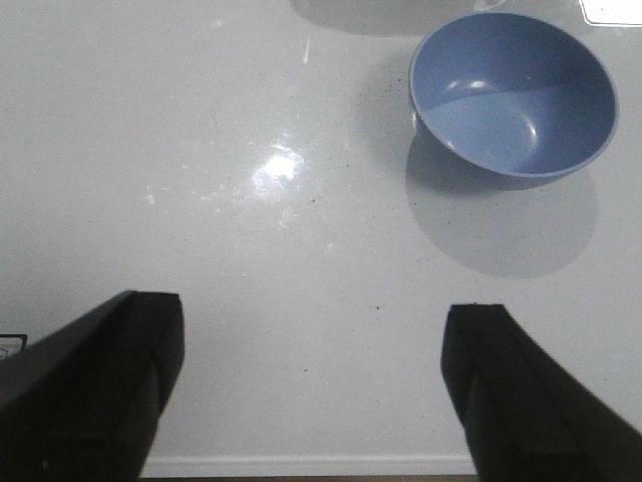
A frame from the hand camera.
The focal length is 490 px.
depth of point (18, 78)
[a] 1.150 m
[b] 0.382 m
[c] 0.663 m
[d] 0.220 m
b

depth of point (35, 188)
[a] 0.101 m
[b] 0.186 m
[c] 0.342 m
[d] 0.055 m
c

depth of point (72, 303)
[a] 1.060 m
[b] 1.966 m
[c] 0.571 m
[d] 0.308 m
d

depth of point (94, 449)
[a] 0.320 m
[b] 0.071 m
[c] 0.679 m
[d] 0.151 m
b

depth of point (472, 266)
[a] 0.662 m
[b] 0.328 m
b

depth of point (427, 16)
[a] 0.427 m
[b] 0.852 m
a

